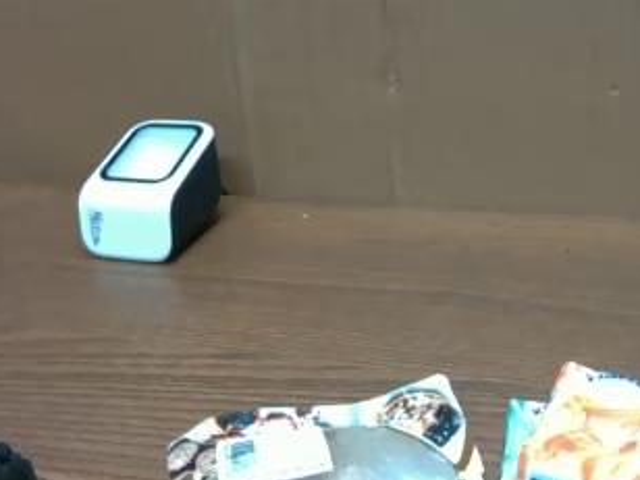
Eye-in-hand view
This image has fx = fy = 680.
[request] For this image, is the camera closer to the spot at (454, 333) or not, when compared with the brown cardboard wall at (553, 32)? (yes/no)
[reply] yes
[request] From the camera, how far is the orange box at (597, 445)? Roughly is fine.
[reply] ~28 cm
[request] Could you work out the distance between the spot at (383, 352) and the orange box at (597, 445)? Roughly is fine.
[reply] ~18 cm
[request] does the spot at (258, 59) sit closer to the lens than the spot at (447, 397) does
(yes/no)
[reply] no
